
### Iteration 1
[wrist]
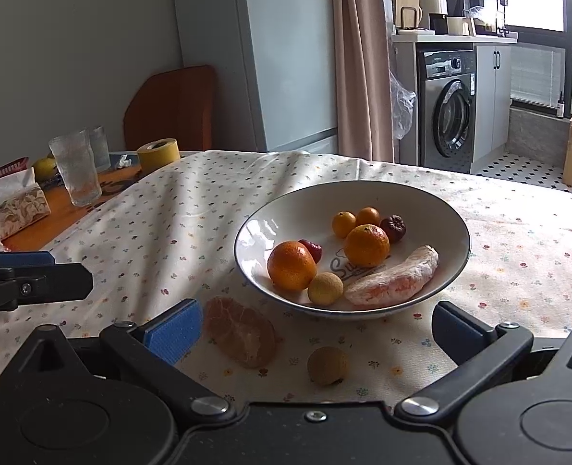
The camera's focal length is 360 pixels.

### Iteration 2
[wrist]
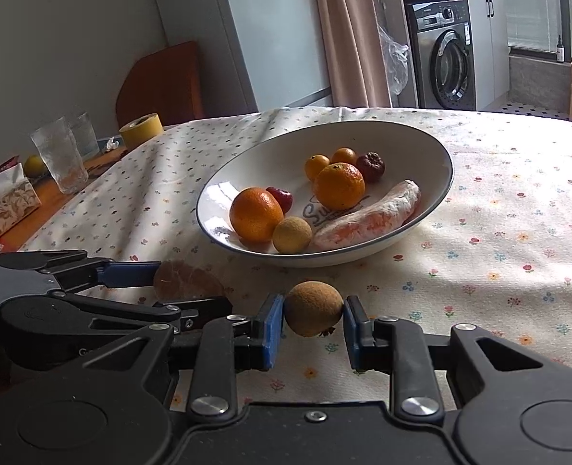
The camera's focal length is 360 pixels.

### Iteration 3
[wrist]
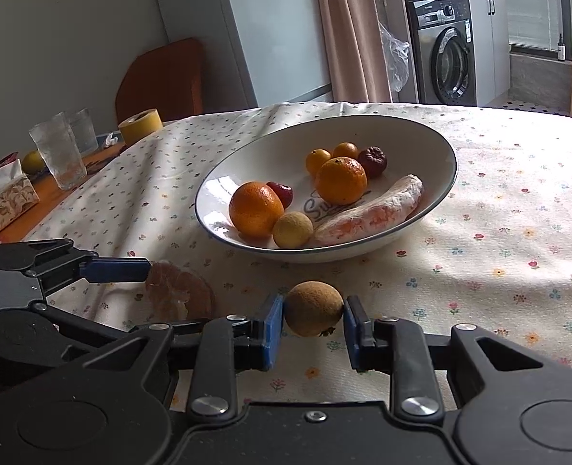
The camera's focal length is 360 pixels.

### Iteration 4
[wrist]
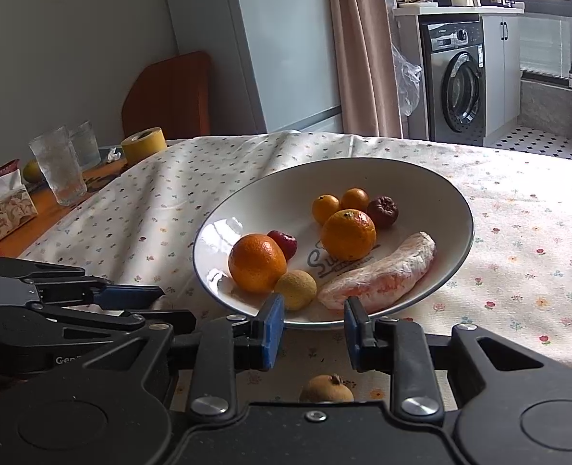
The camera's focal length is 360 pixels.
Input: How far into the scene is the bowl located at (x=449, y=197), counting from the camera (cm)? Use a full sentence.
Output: Looking through the camera, the bowl located at (x=449, y=197) is about 25 cm away.
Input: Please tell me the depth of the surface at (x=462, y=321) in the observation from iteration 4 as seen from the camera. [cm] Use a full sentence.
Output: Looking through the camera, the surface at (x=462, y=321) in the observation from iteration 4 is about 20 cm away.
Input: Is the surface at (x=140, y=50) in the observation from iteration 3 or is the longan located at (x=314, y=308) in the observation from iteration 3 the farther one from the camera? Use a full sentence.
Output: Of the surface at (x=140, y=50) in the observation from iteration 3 and the longan located at (x=314, y=308) in the observation from iteration 3, the one sitting further away is the surface at (x=140, y=50) in the observation from iteration 3.
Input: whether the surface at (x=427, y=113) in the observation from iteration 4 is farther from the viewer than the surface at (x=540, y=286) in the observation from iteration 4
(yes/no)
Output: yes
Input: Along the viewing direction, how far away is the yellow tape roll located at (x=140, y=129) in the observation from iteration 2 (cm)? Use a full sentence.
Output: The yellow tape roll located at (x=140, y=129) in the observation from iteration 2 is at a depth of 59 cm.
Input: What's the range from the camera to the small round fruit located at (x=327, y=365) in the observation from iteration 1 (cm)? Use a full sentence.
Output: The small round fruit located at (x=327, y=365) in the observation from iteration 1 lies at roughly 22 cm from the camera.
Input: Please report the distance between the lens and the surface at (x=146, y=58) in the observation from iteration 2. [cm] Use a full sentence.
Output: Looking through the camera, the surface at (x=146, y=58) in the observation from iteration 2 is about 123 cm away.
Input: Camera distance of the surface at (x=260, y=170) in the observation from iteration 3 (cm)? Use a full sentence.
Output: The surface at (x=260, y=170) in the observation from iteration 3 sits 34 cm from the camera.
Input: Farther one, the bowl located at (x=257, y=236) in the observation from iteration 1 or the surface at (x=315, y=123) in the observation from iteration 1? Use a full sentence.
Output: Measured from the camera, the farther of the bowl located at (x=257, y=236) in the observation from iteration 1 and the surface at (x=315, y=123) in the observation from iteration 1 is the surface at (x=315, y=123) in the observation from iteration 1.
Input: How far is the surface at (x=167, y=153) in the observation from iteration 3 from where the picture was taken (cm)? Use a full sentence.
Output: From the look of it, the surface at (x=167, y=153) in the observation from iteration 3 is 49 cm from the camera.
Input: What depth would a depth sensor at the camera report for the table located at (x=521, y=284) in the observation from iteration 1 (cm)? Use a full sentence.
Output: The distance between the lens and the table located at (x=521, y=284) in the observation from iteration 1 is 26 cm.
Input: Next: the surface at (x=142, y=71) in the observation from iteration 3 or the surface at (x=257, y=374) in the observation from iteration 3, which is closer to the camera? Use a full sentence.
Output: Comparing the surface at (x=142, y=71) in the observation from iteration 3 and the surface at (x=257, y=374) in the observation from iteration 3, the smaller distance from the camera belongs to the surface at (x=257, y=374) in the observation from iteration 3.
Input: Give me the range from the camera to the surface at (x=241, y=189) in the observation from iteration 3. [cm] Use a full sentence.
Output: The z-distance from the camera to the surface at (x=241, y=189) in the observation from iteration 3 is 26 cm.
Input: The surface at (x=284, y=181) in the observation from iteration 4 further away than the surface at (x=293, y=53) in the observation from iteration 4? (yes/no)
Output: no
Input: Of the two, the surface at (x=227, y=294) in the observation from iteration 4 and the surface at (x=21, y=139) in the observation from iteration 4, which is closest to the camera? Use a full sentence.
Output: Of the two, the surface at (x=227, y=294) in the observation from iteration 4 and the surface at (x=21, y=139) in the observation from iteration 4, the one nearest the camera is the surface at (x=227, y=294) in the observation from iteration 4.
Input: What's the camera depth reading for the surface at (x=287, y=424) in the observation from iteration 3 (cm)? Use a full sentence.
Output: The camera sees the surface at (x=287, y=424) in the observation from iteration 3 at a depth of 6 cm.
